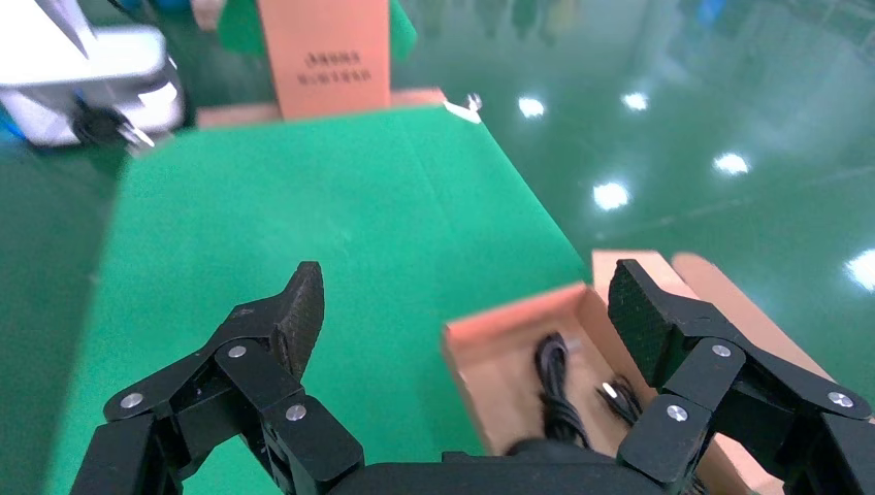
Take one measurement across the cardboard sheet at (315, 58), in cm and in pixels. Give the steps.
True span ≈ 34.5 cm
Edge pixels: (269, 59), (389, 57)
Span in pixels = √((389 − 269)² + (59 − 57)²) = 120 px
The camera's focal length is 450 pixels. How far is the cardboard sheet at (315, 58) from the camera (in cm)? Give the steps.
Distance from the camera = focal length × true span / span in pixels = 450 × 34.5 / 120 = 129.4 cm
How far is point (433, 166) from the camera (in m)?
0.651
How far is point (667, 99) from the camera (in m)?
1.908
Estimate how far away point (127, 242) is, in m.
0.530
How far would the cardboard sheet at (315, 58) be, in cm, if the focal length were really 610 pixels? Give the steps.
Distance from the camera = focal length × true span / span in pixels = 610 × 34.5 / 120 = 175.4 cm
